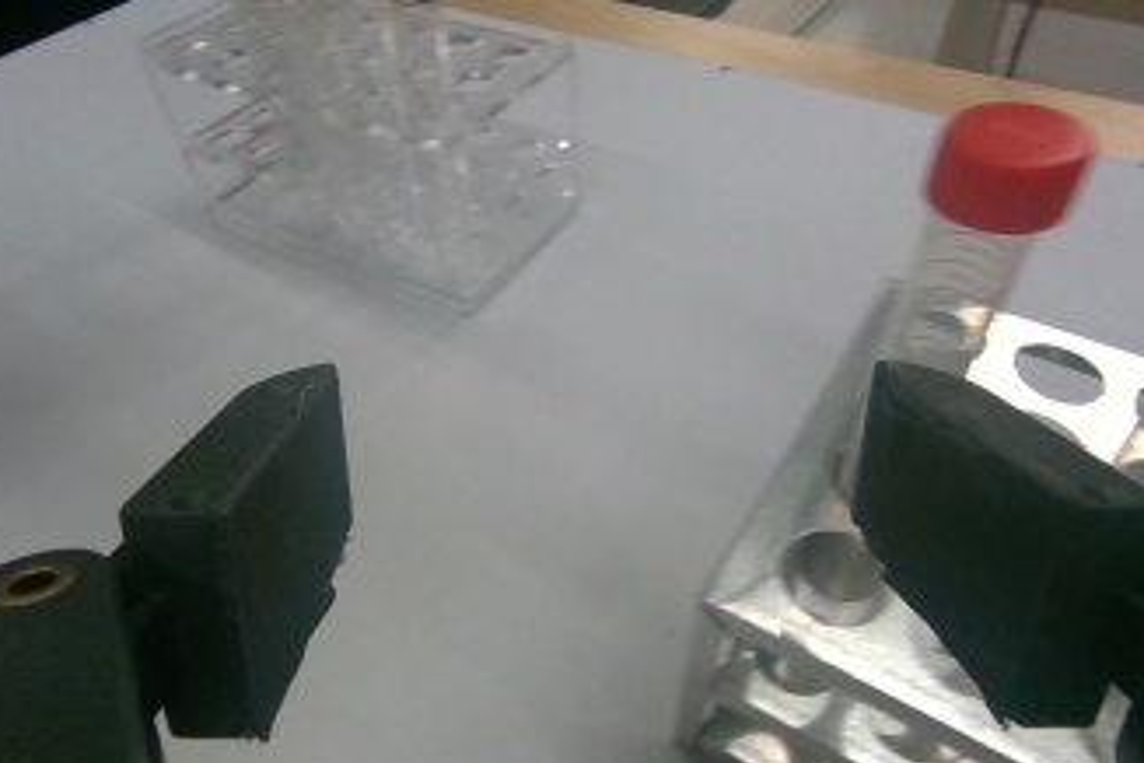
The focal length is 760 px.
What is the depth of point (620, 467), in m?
0.241
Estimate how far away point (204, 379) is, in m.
0.276
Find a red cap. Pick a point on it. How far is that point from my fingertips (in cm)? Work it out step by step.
Where the fingertips would meet: at (608, 464), depth ≈ 11.2 cm
Red cap: at (1016, 152), depth ≈ 10.8 cm
Ahead = object depth - fingertip depth = 10.8 - 11.2 = -0.4 cm
Right of the fingertips ≈ 5.8 cm
Down from the fingertips ≈ -4.5 cm
Straight-line distance = √(ahead² + right² + down²) = √((-0.4)² + 5.8² + (-4.5)²) = 7.4 cm
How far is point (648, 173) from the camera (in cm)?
34.9
